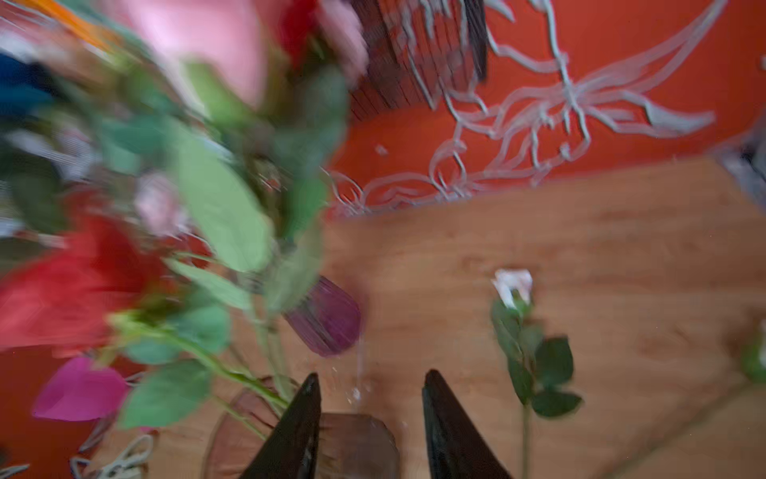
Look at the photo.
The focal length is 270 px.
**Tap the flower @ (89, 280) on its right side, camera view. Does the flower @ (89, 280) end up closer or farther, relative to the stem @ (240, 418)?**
farther

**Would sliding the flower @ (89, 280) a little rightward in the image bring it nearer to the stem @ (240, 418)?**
yes

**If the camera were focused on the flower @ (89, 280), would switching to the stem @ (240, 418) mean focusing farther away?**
yes

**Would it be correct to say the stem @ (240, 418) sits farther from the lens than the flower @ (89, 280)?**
yes

